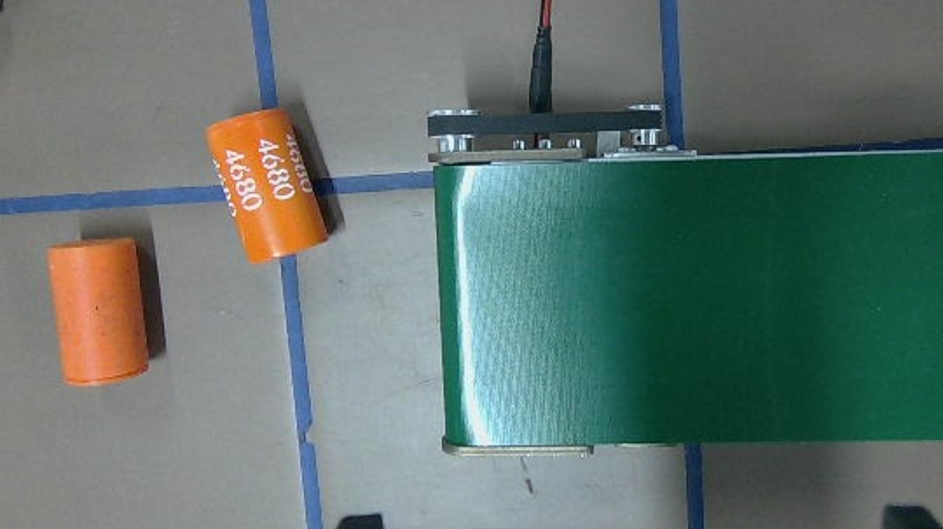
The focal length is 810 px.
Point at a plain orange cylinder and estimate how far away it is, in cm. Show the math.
Pixel: (95, 274)
Opposite edges: (90, 240), (108, 381)
Size in pixels = √((108 - 90)² + (381 - 240)²) = 142 px
Real size ≈ 8.3 cm
Depth = focal length × real size / size in pixels = 810 × 8.3 / 142 = 47.3 cm
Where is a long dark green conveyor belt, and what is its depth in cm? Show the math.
Pixel: (921, 295)
Opposite edges: (775, 155), (780, 439)
Size in pixels = √((780 - 775)² + (439 - 155)²) = 284 px
Real size ≈ 14.6 cm
Depth = focal length × real size / size in pixels = 810 × 14.6 / 284 = 41.6 cm
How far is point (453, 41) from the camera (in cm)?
47.6
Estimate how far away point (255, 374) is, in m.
0.509
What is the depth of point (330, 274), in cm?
49.9
